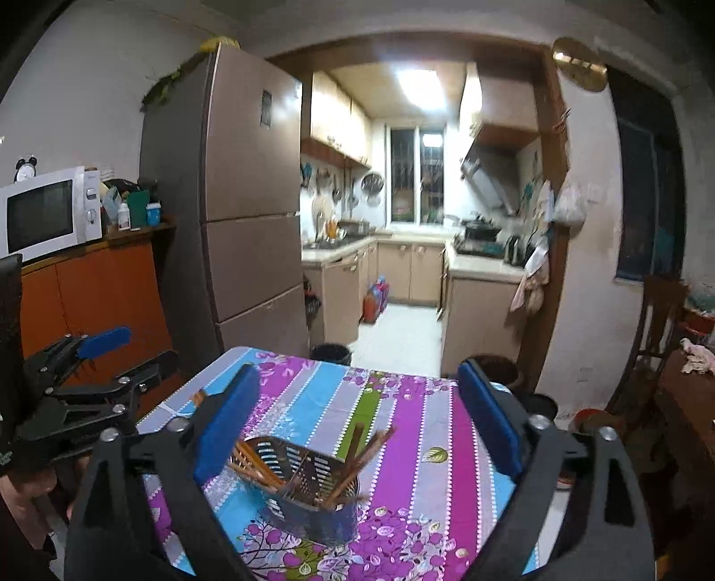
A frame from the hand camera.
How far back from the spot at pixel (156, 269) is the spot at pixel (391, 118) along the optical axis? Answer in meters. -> 2.00
